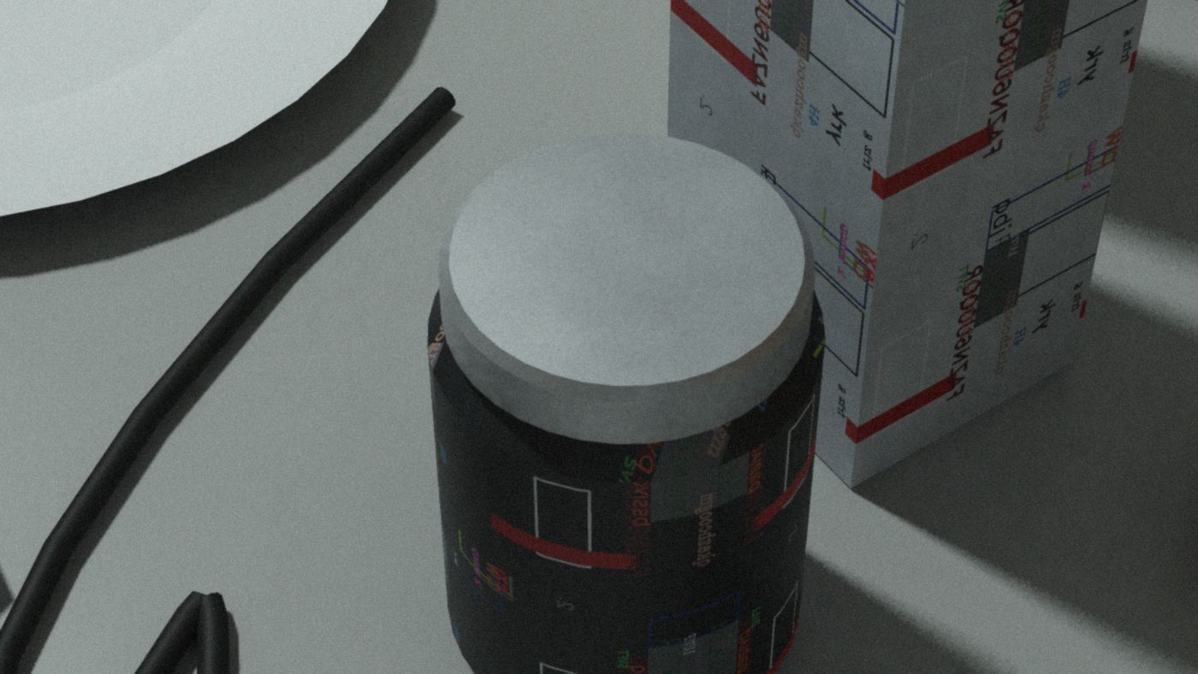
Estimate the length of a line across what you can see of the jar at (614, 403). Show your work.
Actual span ≈ 7.1 cm
Opposite edges: (432, 403), (819, 403)
Span in the image = 819 − 432 = 387 px
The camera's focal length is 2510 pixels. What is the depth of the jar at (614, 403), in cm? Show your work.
Depth = focal length × actual span ÷ span in the image = 2510 × 7.1 ÷ 387 = 46.0 cm
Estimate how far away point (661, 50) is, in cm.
65.3
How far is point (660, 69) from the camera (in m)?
0.647
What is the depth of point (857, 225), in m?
0.499
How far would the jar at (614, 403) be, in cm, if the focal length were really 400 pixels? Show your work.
Depth = focal length × actual span ÷ span in the image = 400 × 7.1 ÷ 387 = 7.3 cm
